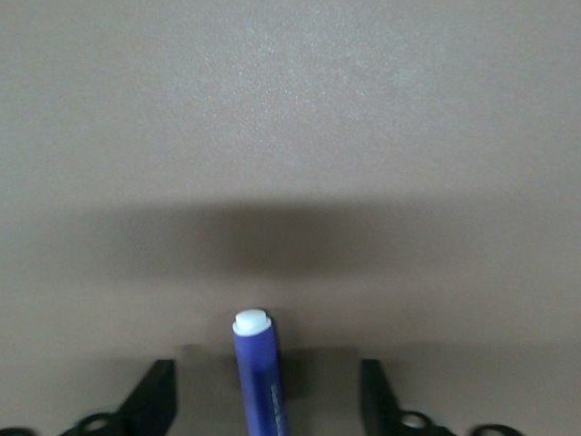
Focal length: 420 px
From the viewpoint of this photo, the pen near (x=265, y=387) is 6.2 inches away.
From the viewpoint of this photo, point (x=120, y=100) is 6.0 inches away.
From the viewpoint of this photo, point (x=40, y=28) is 5.9 inches away.
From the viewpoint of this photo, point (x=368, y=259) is 6.3 inches away.
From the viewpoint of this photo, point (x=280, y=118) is 6.0 inches away.
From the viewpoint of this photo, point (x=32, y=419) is 6.8 inches away.
